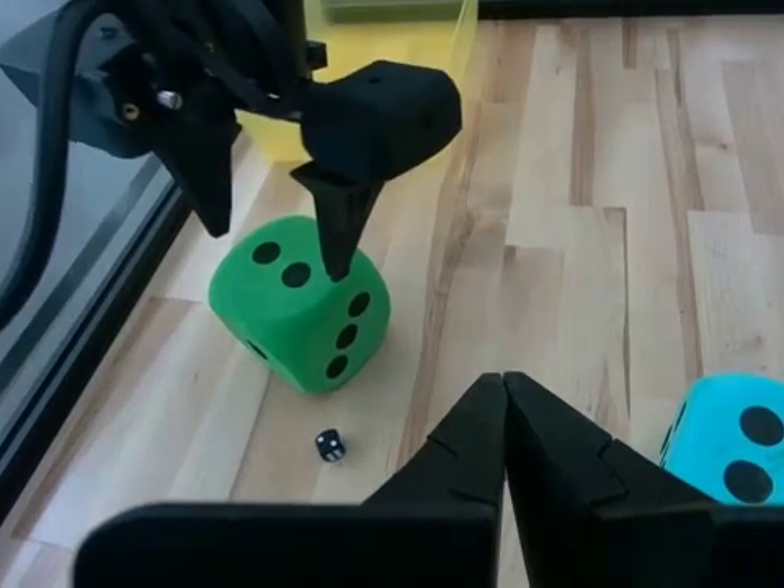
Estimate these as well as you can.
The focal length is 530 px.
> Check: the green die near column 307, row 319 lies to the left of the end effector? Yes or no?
yes
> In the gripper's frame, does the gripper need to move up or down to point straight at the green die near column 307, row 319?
down
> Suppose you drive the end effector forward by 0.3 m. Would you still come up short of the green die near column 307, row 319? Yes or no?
no
